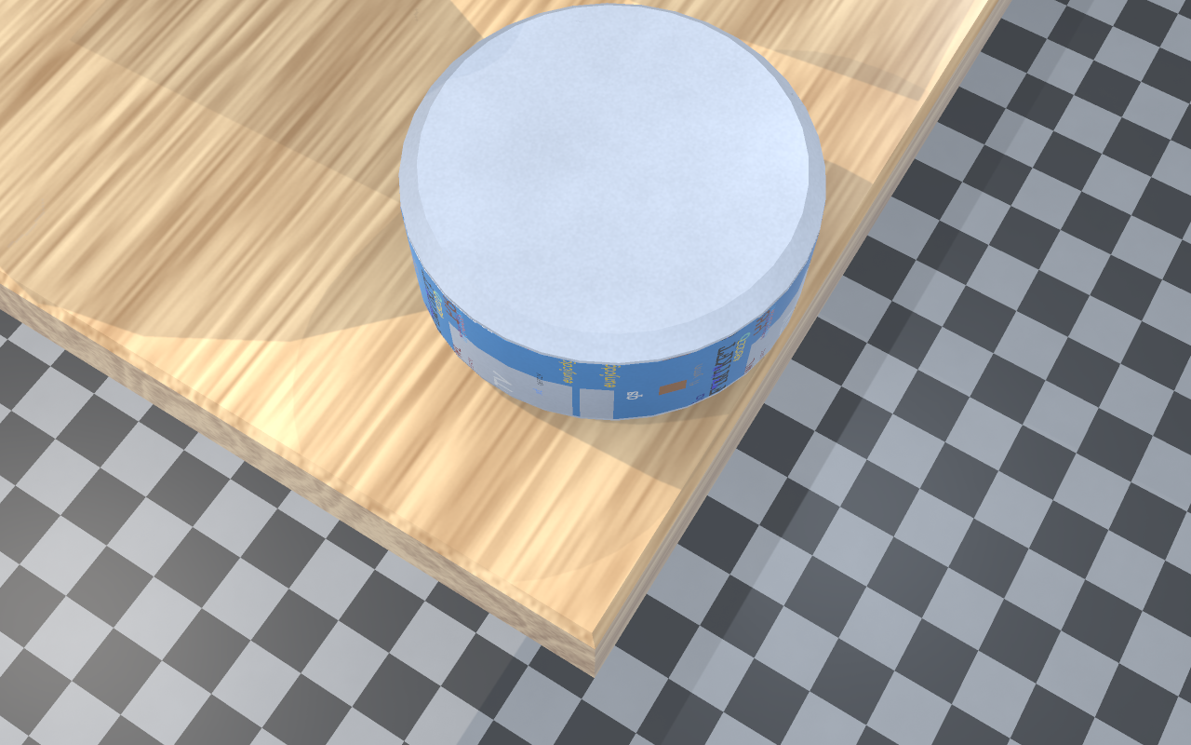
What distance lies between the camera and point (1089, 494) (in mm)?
1018

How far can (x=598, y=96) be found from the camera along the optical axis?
267mm

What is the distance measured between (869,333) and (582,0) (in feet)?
2.590

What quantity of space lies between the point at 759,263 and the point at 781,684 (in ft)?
2.469

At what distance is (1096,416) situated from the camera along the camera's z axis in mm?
1046

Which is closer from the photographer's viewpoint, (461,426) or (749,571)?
(461,426)

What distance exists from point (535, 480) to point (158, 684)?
773 mm

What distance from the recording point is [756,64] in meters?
0.270

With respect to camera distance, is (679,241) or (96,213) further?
(96,213)

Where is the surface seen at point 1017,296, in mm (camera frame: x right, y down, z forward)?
(348, -62, 1092)

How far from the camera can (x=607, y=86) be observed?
268 millimetres

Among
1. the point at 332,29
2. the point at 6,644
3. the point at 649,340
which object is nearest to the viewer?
the point at 649,340

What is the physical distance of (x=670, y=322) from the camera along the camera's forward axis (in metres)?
0.245

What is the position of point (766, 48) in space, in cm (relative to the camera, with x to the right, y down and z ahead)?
(4.1, -7.7, 31.6)

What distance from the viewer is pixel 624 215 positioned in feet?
0.836

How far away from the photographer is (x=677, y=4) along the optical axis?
0.322 m

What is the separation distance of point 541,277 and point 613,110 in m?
0.041
